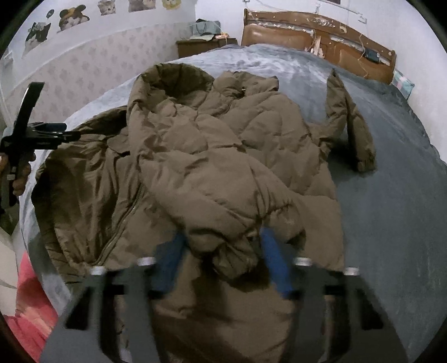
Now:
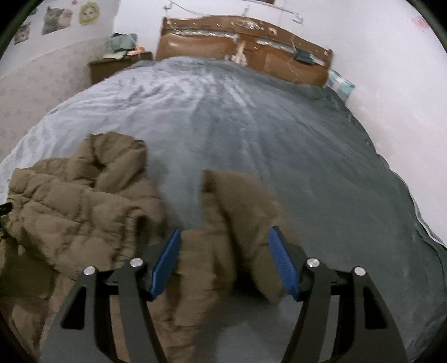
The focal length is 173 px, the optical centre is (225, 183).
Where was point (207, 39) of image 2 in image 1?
[286, 32]
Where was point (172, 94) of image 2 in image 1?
[270, 67]
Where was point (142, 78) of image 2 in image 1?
[238, 56]
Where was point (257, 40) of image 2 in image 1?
[330, 37]
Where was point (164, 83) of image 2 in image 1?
[260, 61]
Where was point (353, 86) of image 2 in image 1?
[413, 85]
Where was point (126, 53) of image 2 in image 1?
[214, 36]
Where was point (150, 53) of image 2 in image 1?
[235, 39]
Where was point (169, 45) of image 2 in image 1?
[253, 33]
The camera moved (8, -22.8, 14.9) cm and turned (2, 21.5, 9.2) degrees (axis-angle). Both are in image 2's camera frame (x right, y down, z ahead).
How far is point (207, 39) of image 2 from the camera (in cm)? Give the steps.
In image 1: (286, 32)
Lens distortion: too large to triangulate
Depth ≈ 122.1 cm
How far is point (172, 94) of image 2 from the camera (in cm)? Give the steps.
In image 1: (270, 67)
Lens distortion: too large to triangulate
Depth ≈ 68.5 cm
